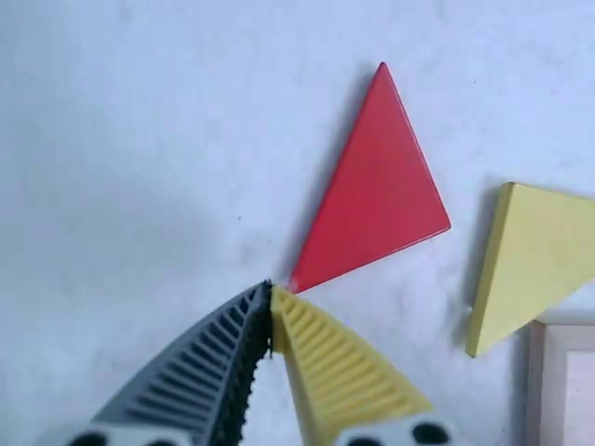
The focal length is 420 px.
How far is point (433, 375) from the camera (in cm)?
16.2
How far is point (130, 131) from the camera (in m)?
0.154
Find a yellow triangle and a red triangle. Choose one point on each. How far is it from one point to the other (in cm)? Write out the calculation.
Yellow triangle: pixel (540, 253), depth ≈ 15.4 cm
Red triangle: pixel (381, 206), depth ≈ 15.2 cm
Difference in the image plane ≈ 6.1 cm
Depth difference = 15.4 - 15.2 = 0.2 cm
Total distance = √(difference in the image plane² + depth difference²) = √(6.1² + 0.2²) = 6.1 cm
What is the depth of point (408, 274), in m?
0.160
